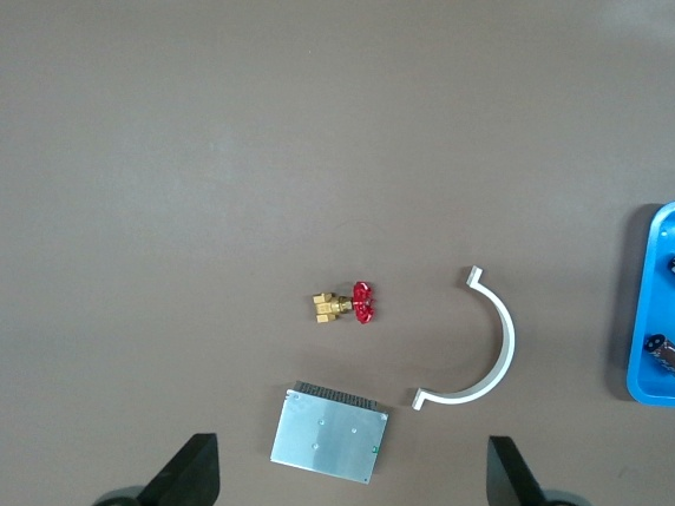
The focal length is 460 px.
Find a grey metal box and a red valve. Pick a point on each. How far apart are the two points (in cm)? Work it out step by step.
Grey metal box: at (332, 429), depth ≈ 57.2 cm
Red valve: at (362, 294), depth ≈ 55.1 cm
Gap across the image ≈ 17.5 cm
Depth gap = 57.2 - 55.1 = 2.1 cm
Distance = √(gap across the image² + depth gap²) = √(17.5² + 2.1²) = 17.6 cm
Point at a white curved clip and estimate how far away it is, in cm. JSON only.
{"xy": [489, 382], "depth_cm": 58.6}
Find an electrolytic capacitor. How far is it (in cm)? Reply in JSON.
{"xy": [669, 356], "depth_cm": 58.5}
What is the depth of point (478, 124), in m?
0.570
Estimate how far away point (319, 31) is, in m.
0.552
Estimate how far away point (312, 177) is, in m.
0.572
